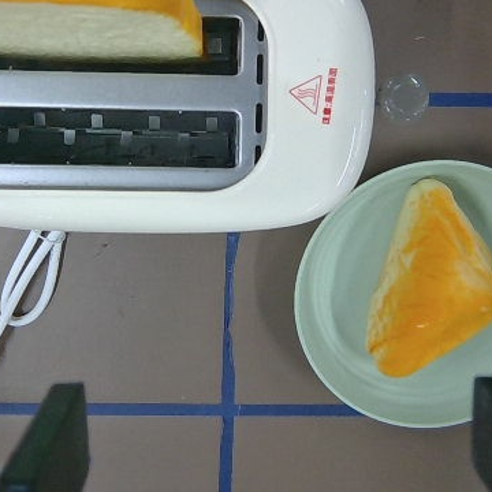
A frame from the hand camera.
- jaw tip to the bread slice seen at column 439, row 293 distance (metres): 0.29
